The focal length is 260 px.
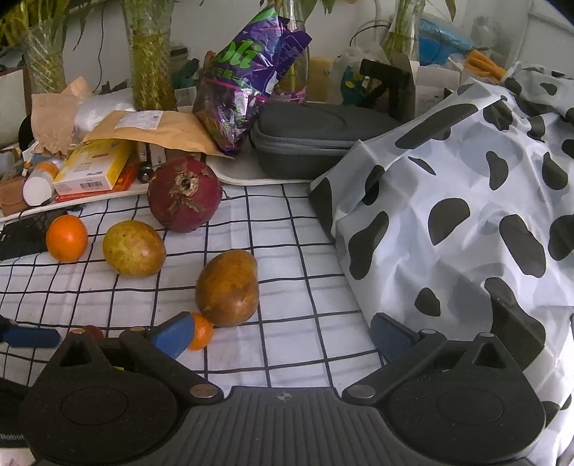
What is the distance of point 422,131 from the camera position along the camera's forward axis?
9.04 inches

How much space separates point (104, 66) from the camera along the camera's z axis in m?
0.621

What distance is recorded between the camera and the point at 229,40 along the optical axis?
65.1cm

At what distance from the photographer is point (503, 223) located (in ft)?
0.638

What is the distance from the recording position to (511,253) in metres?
0.175

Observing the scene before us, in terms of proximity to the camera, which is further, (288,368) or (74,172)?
(74,172)

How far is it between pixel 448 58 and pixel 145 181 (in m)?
0.660

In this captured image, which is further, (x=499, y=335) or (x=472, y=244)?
(x=472, y=244)

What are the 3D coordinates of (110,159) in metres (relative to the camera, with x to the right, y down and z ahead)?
(-0.241, -0.126, 0.303)

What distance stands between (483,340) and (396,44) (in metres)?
0.537

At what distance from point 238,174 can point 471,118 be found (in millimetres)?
286

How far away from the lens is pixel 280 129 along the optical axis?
0.279 m

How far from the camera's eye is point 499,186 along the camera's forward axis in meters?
0.210

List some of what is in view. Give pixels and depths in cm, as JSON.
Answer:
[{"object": "purple bag", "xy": [248, 90], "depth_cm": 30.2}, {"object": "dark zip case", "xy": [316, 133], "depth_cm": 27.6}, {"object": "brown fruit", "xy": [228, 289], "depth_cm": 19.1}, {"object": "cow-print cloth", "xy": [466, 215], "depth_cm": 20.5}]

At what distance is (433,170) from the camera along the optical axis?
22.3 centimetres

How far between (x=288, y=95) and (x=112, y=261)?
36.0 cm

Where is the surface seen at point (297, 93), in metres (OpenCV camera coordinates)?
(0.023, -0.261, 0.394)
